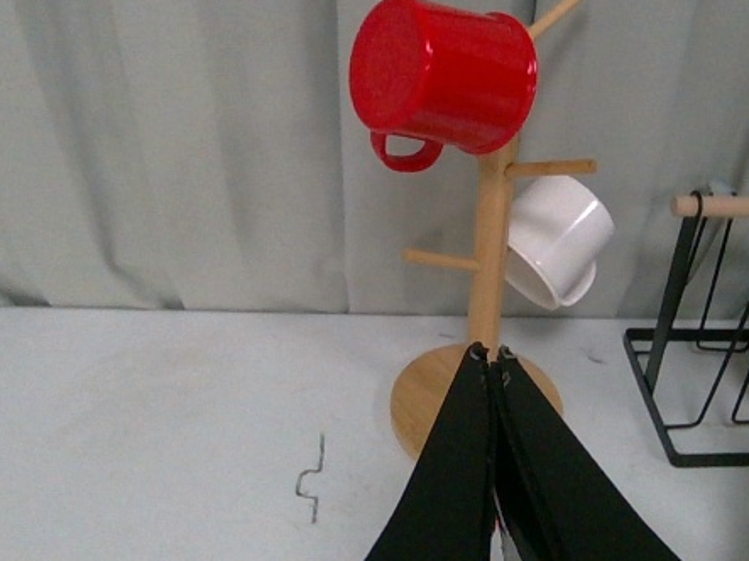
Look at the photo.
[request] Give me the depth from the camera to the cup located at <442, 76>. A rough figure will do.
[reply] Maybe 31 centimeters.
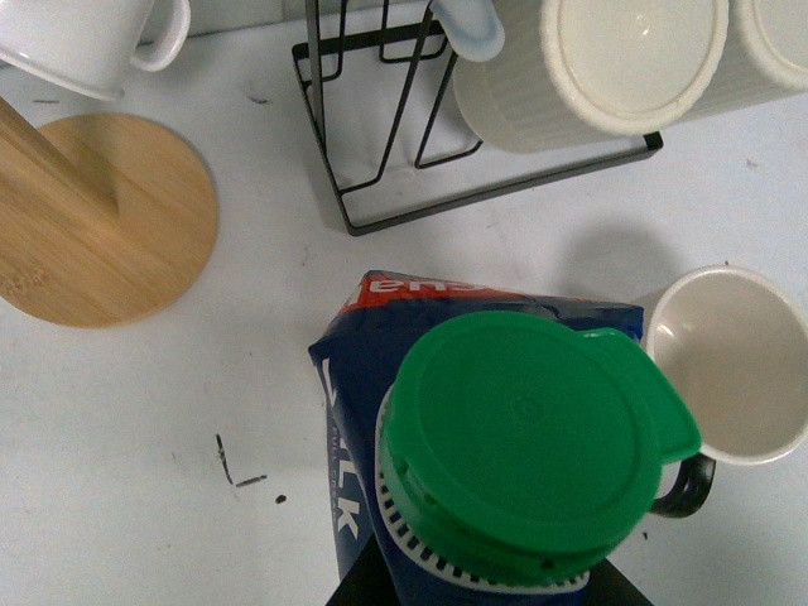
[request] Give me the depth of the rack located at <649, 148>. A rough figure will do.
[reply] Maybe 35 centimeters.
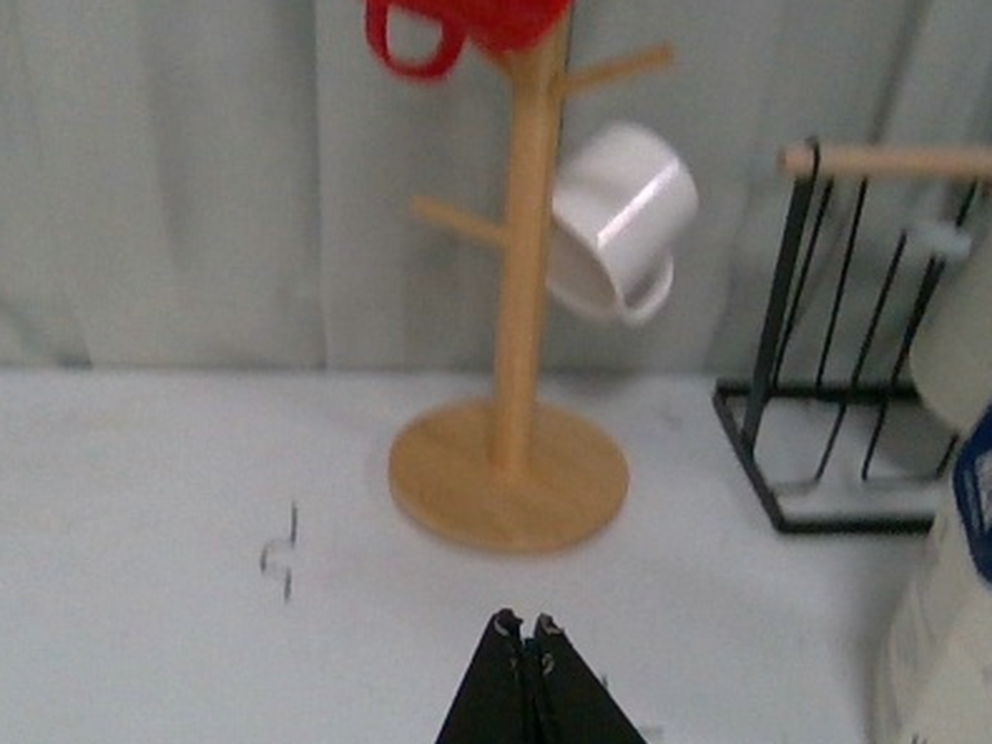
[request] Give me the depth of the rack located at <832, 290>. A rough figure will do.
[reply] Maybe 56 centimeters.
